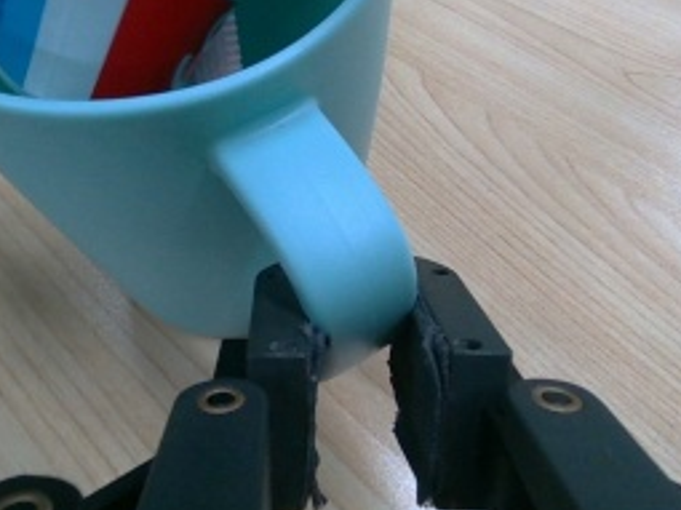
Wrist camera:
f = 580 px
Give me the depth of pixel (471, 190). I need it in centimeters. Around 19.2 centimeters.
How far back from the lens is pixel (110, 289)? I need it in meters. Around 0.172 meters.
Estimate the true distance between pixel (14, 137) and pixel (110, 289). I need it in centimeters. Around 10.9 centimeters.
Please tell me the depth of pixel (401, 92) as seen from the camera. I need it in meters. Around 0.217 meters.
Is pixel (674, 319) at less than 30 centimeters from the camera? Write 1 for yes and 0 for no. 1
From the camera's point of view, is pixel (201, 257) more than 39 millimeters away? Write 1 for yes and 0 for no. 1
